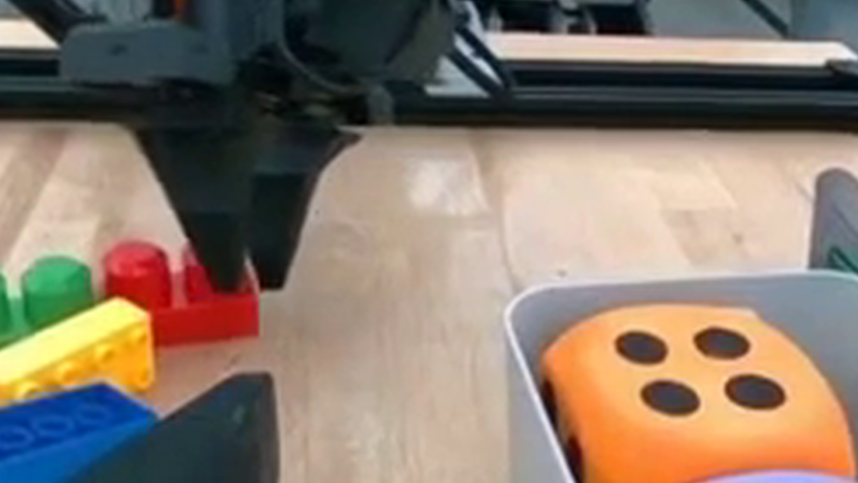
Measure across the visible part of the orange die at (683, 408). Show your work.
True size ~ 8.0 cm
Edge pixels: (566, 445), (817, 367)
Size in pixels = sqrt((817 - 566)**2 + (445 - 367)**2) = 263 px
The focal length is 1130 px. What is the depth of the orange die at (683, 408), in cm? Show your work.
Distance from the camera = focal length * true size / size in pixels = 1130 * 8.0 / 263 = 34.4 cm
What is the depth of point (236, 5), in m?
0.41
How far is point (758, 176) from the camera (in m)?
0.67
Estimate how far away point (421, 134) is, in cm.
68.9
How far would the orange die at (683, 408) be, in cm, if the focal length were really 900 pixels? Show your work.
Distance from the camera = focal length * true size / size in pixels = 900 * 8.0 / 263 = 27.4 cm
